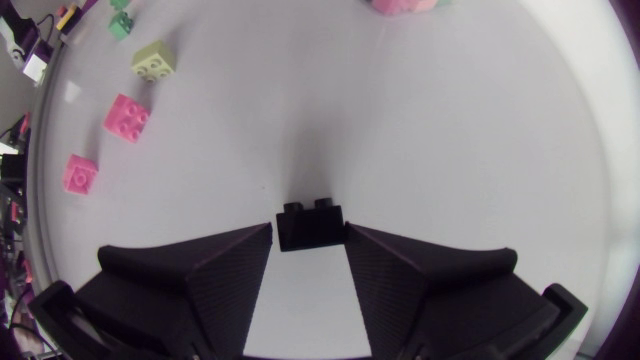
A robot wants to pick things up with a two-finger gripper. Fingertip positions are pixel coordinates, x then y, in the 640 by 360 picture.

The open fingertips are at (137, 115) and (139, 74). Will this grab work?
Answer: No

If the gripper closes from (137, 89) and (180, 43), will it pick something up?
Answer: Yes

